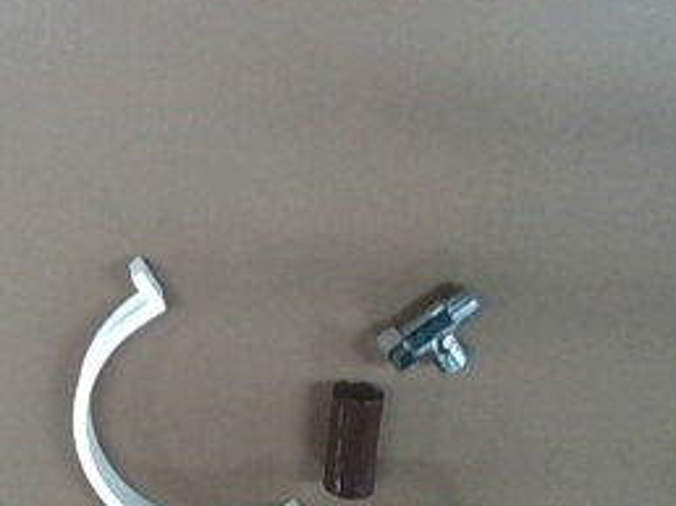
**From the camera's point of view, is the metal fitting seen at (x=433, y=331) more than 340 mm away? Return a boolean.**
true

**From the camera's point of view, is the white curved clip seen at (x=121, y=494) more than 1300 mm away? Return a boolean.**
false

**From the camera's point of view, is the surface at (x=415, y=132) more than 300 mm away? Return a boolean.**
true

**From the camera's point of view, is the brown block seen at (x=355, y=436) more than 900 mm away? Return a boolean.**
false

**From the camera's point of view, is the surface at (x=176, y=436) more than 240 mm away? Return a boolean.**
true

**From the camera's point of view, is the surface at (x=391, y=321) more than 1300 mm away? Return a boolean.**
false

